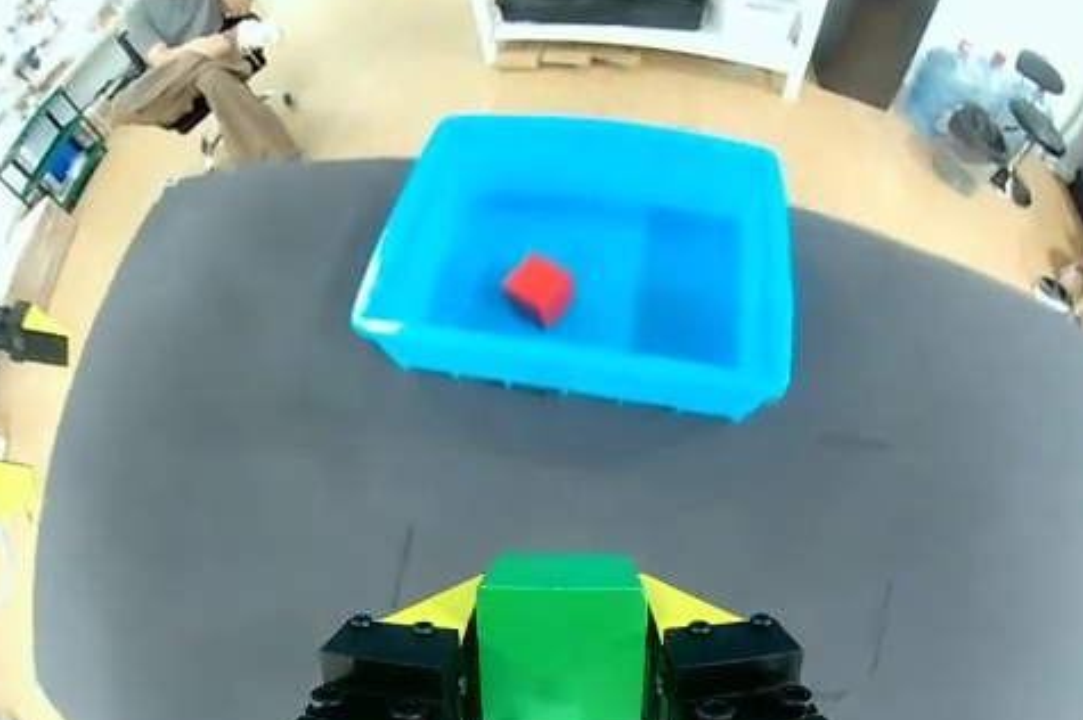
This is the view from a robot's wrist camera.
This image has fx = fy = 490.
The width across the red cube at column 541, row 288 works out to 3.9cm.
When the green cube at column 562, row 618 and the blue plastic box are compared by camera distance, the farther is the blue plastic box.
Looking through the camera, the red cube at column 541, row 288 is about 27.7cm away.
